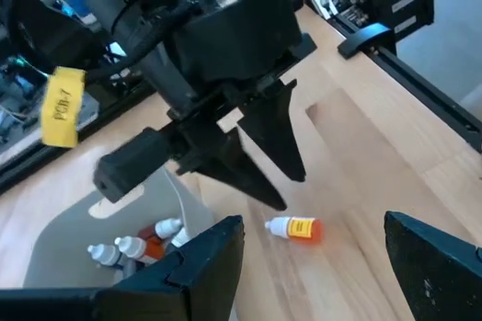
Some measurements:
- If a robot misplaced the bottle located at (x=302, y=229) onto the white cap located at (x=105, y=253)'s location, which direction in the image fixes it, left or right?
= right
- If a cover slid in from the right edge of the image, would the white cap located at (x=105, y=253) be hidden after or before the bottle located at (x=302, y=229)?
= after
